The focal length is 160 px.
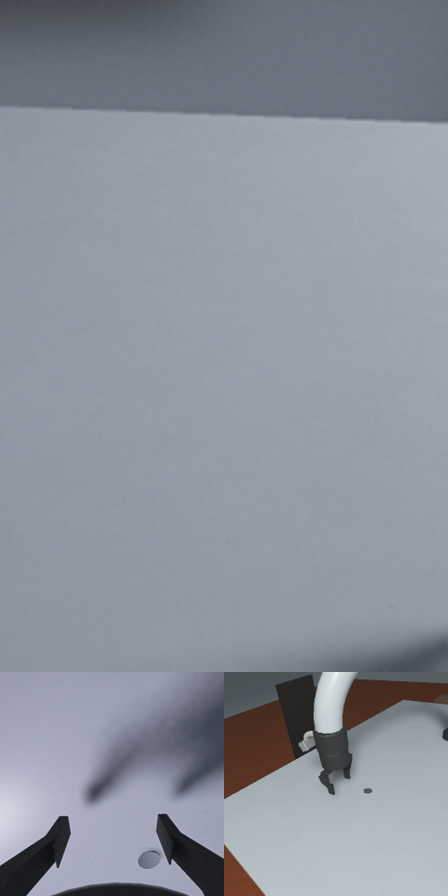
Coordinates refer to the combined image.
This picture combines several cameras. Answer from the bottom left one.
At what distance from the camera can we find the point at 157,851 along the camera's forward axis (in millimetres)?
157

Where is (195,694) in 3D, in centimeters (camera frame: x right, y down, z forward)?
(5.6, -5.9, 11.2)

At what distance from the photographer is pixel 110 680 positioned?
4.21 inches

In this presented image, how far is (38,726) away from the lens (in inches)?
4.46

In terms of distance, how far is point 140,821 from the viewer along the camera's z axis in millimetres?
144

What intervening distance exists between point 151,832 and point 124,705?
0.11 metres

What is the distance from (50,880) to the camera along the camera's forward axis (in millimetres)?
161

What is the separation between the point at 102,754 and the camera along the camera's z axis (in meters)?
0.12

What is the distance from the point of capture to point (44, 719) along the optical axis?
0.367 feet

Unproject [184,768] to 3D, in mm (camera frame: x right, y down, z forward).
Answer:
(58, -12, 129)

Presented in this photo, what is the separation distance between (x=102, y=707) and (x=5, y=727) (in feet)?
0.21

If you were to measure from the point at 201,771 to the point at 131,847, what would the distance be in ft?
0.30

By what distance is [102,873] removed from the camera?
0.16m

